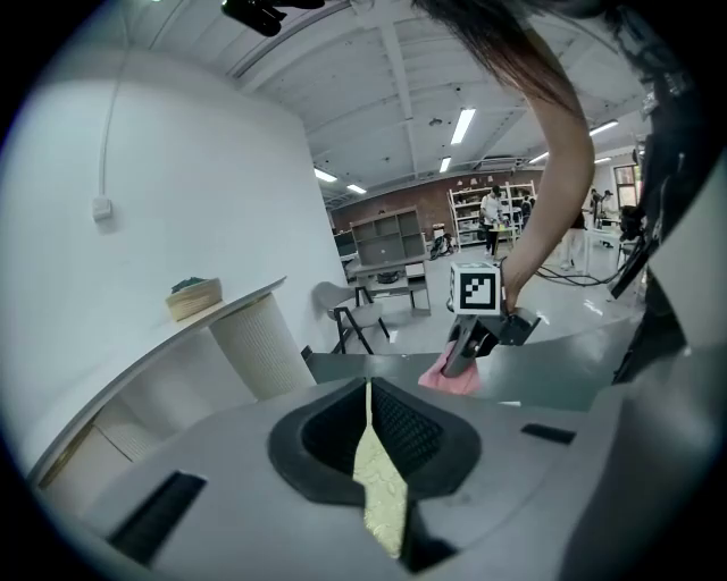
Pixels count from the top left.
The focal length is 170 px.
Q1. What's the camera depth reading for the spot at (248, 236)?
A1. 3.3 feet

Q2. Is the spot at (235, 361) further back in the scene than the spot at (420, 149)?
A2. no

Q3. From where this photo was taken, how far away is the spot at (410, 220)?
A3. 6.5 feet

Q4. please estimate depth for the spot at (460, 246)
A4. 16.9 feet

